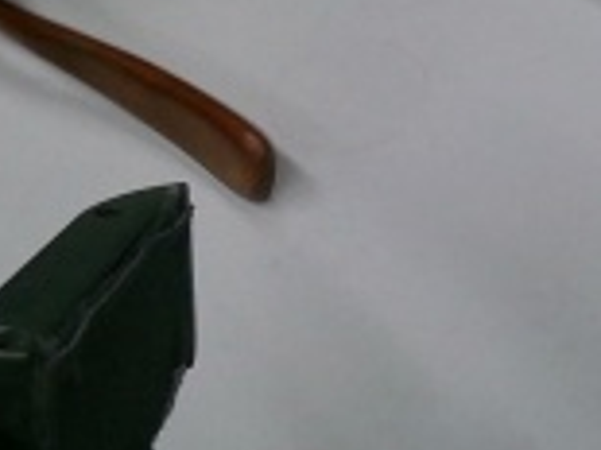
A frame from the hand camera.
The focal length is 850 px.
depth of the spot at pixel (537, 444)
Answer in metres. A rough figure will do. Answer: 0.14 metres
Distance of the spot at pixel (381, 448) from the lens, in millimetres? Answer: 146 millimetres
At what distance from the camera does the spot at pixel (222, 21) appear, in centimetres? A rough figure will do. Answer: 23 centimetres
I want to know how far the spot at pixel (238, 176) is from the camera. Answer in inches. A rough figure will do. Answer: 7 inches
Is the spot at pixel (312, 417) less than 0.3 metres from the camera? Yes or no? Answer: Yes
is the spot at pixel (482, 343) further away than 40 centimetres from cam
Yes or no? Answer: No
